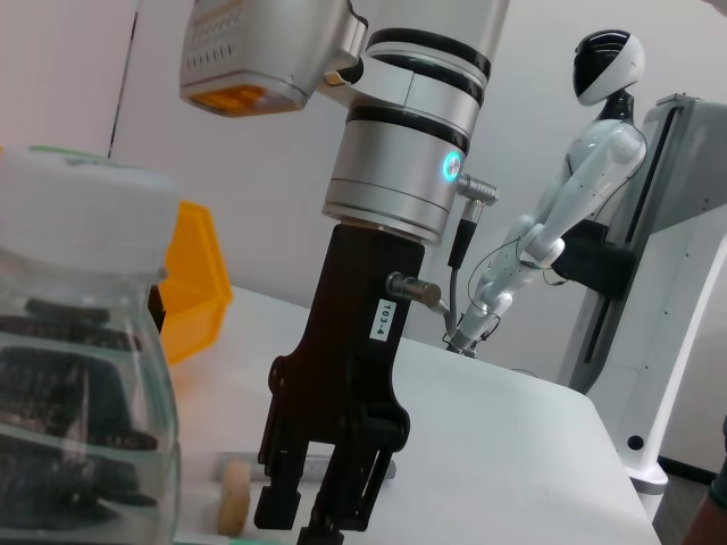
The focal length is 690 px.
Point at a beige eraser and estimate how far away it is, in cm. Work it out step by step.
Location: (235, 496)
Edges: (220, 497), (249, 500)
Apparent size = sqrt((249 - 220)**2 + (500 - 497)**2) = 29 px
True size ~ 1.4 cm
Depth = focal length * true size / apparent size = 690 * 1.4 / 29 = 33.3 cm
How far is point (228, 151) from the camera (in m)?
0.812
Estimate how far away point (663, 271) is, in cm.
189.7
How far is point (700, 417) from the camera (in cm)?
270.4
